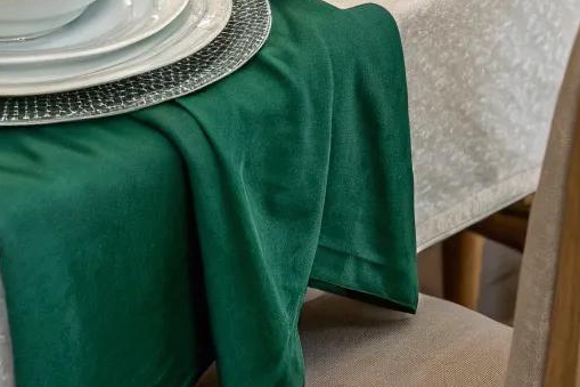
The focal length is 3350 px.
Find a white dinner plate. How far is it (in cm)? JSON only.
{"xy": [27, 73], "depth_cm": 209.4}
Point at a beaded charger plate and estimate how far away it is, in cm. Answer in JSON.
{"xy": [1, 113], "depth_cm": 205.9}
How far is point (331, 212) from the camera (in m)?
2.198
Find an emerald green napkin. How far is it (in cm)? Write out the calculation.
Position in the image: (171, 247)
Edges: (13, 352), (401, 94)
Span in the image = √((401 - 13)² + (352 - 94)²) = 466 px
Real span ≈ 28.7 cm
Distance = focal length × real span / span in the image = 3350 × 28.7 / 466 = 206.3 cm
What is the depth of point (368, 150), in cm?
221.9
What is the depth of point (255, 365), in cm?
209.5
